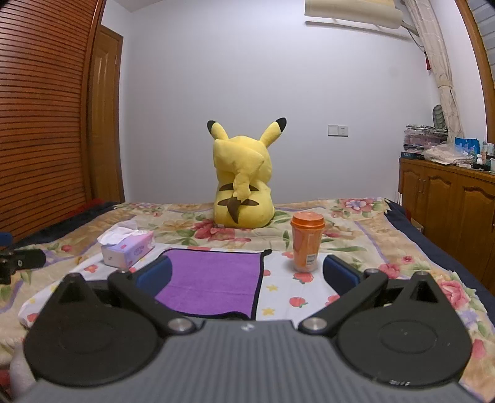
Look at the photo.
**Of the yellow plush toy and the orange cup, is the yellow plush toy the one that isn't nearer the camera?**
Yes

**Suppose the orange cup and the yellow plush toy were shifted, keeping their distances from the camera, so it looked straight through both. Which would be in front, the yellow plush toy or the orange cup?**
The orange cup

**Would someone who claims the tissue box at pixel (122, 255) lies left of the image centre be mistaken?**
No

